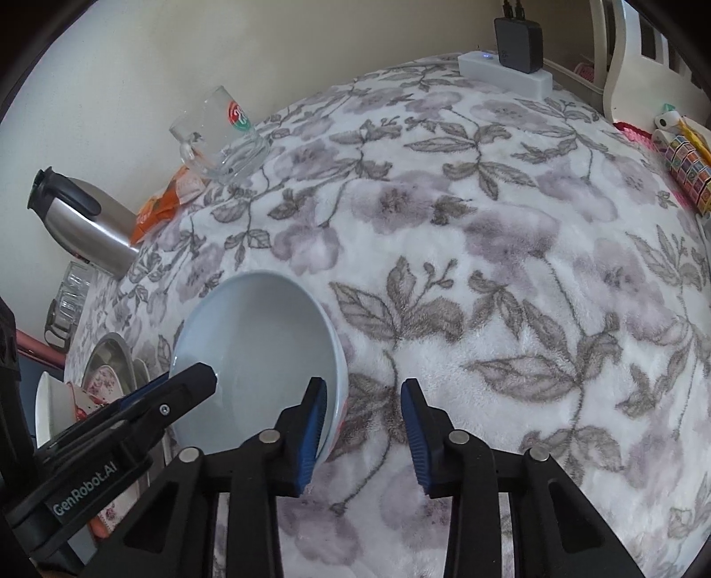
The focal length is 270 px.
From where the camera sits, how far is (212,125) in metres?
0.211

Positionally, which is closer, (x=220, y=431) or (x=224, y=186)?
(x=220, y=431)

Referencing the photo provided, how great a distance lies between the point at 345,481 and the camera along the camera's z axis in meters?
0.133

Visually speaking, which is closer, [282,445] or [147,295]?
[282,445]

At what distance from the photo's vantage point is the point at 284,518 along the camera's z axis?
0.440ft

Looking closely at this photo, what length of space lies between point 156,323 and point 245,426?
20.9 centimetres

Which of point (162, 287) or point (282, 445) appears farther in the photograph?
point (162, 287)

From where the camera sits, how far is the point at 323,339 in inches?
5.05

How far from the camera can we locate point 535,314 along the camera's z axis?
0.128 m

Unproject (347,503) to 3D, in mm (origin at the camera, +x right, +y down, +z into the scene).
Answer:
(-7, 108, 127)

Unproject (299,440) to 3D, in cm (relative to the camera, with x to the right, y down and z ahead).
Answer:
(-1.8, 3.8, 7.5)

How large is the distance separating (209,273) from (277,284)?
0.501 feet

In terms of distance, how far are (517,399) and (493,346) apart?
3.1cm

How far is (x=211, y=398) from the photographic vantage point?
14.6 cm

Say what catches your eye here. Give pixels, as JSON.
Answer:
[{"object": "black adapter", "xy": [511, 58]}]

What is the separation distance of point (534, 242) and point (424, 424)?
0.429 feet

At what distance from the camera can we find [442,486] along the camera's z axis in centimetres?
6.2

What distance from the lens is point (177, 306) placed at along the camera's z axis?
243mm
